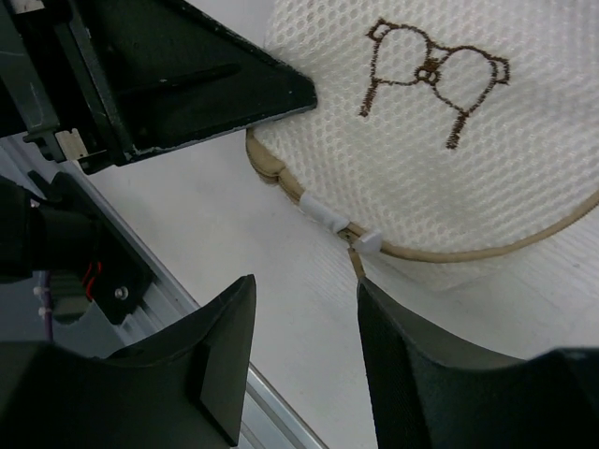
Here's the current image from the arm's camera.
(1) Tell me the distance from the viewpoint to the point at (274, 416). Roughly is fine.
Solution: 0.30 metres
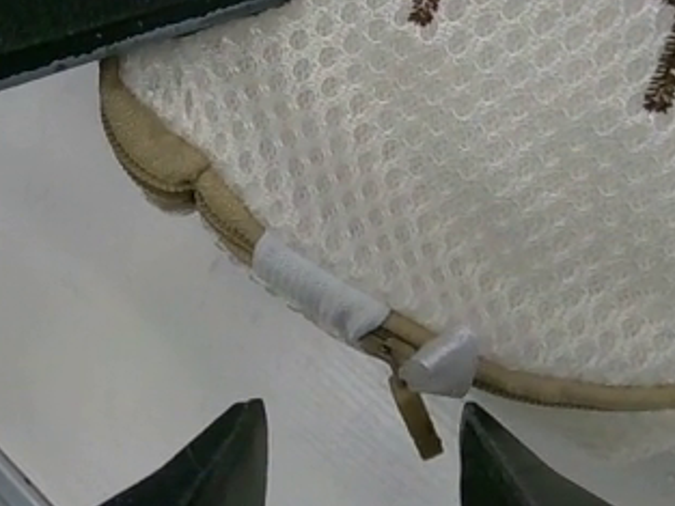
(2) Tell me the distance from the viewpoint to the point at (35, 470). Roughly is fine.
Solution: 0.32 metres
